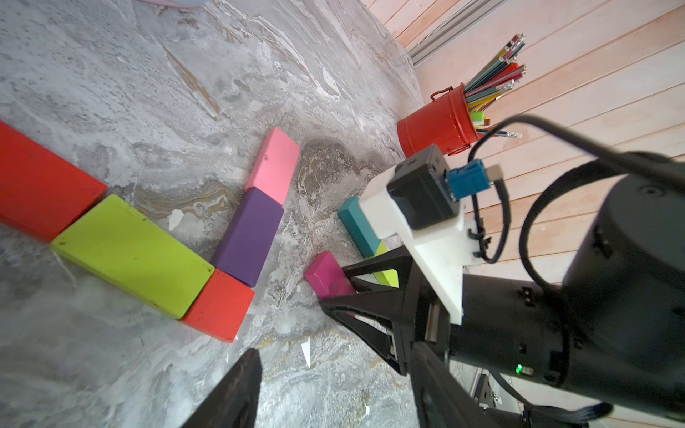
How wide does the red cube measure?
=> 29 millimeters
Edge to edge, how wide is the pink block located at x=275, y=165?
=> 32 millimeters
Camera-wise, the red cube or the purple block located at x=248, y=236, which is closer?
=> the red cube
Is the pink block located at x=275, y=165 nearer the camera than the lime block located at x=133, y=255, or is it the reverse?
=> the lime block
